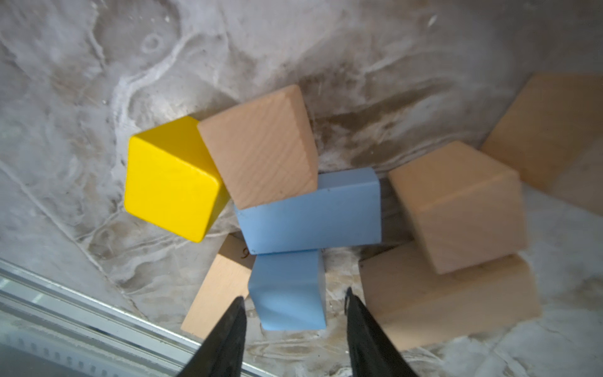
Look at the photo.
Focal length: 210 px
[request] The longer blue brick at (310, 212) to the tan wood block at (261, 146), how far? [m]
[reply] 0.036
[request] Which has the lower depth value, the longer blue brick at (310, 212) or the tan wood block at (261, 146)?
[reply] tan wood block
[request] How far into the scene is the short blue block at (288, 290), counting from the camera? [m]
[reply] 0.087
[request] Find the real distance, not the image one, between the short blue block at (288, 290) and the yellow cube at (169, 182). [m]
[reply] 0.059
[request] Compare the yellow cube at (169, 182) with pixel (165, 258): which one is closer to the camera?
[reply] yellow cube at (169, 182)
